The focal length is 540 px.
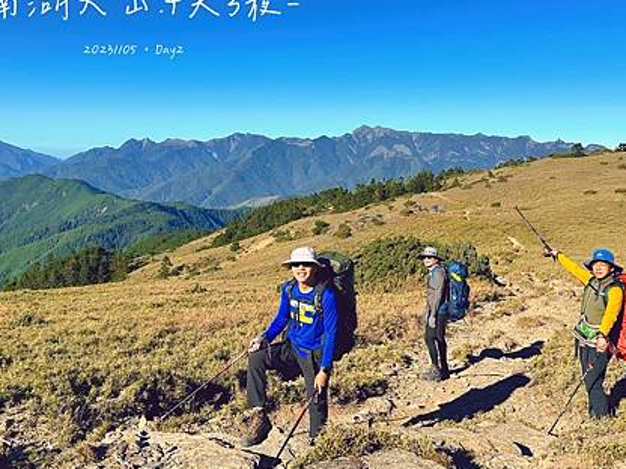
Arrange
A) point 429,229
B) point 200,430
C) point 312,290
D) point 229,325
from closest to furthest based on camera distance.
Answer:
point 312,290, point 200,430, point 229,325, point 429,229

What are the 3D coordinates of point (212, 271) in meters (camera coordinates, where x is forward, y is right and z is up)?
(48.08, -8.70, -3.19)

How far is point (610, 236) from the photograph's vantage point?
3616 cm

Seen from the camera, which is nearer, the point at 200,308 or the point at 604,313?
the point at 604,313

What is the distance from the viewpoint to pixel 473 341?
615 inches

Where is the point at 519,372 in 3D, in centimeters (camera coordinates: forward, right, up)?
(1261, 478, -317)

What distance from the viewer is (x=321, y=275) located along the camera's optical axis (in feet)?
26.1

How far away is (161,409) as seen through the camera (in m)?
11.3

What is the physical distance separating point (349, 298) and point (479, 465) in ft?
9.52

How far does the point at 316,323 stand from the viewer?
787 centimetres

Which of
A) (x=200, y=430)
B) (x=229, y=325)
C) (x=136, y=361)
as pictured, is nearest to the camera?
(x=200, y=430)

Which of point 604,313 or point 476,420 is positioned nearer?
point 604,313

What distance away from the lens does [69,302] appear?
87.4ft

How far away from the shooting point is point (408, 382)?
12582mm

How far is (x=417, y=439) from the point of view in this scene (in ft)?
25.2

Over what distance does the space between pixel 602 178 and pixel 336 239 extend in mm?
34744

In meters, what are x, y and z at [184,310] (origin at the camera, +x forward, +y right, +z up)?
(21.48, -4.97, -2.93)

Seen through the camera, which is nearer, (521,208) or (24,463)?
(24,463)

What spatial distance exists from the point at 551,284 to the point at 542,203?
30373 millimetres

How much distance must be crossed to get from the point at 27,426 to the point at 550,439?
30.0ft

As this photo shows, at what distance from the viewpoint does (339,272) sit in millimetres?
8214

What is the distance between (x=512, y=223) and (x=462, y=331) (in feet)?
93.4

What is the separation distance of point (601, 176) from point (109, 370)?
63554 mm
